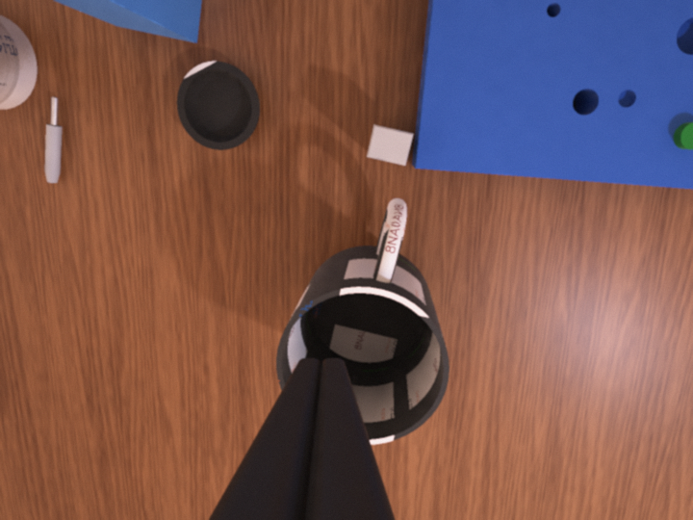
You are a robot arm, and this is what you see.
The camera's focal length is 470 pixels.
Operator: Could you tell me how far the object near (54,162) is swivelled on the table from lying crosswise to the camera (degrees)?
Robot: 78
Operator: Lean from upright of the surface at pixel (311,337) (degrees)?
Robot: 0
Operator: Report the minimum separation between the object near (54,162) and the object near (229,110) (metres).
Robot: 0.083
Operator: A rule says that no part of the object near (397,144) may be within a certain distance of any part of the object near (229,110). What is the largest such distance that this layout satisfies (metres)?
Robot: 0.070
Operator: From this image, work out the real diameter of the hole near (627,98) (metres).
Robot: 0.009
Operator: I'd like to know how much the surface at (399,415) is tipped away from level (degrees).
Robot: 90
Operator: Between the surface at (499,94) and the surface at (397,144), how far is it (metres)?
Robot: 0.063
